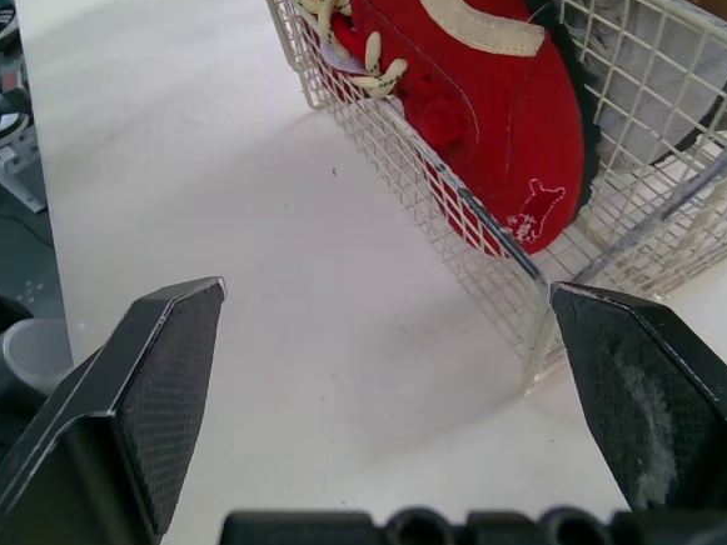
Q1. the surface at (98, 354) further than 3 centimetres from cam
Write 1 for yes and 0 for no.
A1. 1

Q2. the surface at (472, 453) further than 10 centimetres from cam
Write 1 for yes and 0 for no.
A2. 1

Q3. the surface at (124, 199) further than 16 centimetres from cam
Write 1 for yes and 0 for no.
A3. 1

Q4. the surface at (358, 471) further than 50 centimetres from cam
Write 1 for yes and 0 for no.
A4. 0

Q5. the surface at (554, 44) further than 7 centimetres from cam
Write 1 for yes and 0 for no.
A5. 1

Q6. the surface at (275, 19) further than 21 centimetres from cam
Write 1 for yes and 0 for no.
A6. 1

